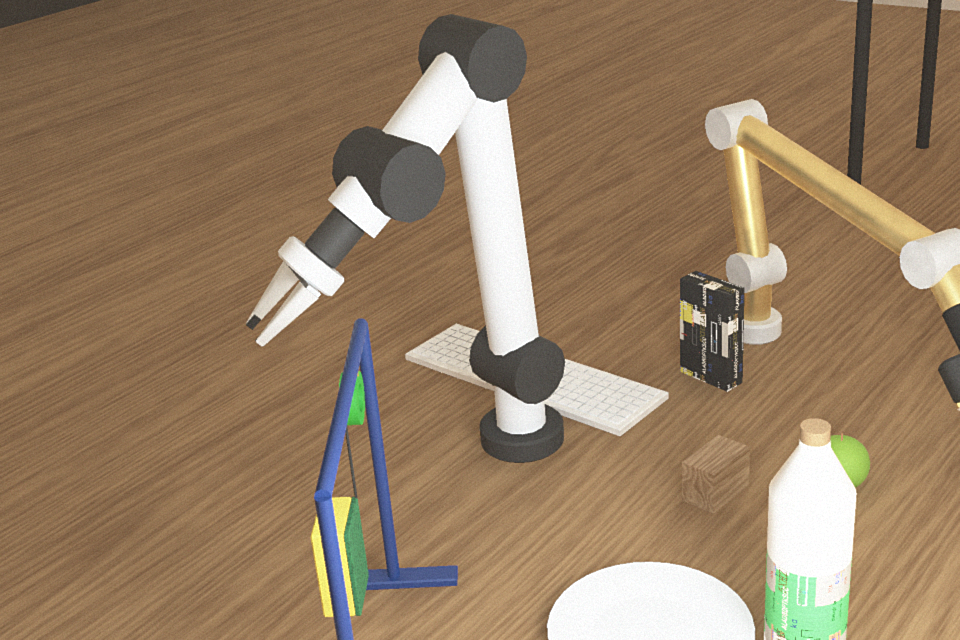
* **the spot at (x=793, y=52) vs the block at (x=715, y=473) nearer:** block at (x=715, y=473)
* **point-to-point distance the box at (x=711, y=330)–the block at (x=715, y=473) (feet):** 1
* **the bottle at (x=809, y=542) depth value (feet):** 4
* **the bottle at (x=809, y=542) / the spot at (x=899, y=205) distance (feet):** 5
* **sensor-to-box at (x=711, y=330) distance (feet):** 6
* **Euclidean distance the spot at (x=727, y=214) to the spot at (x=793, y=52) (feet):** 4
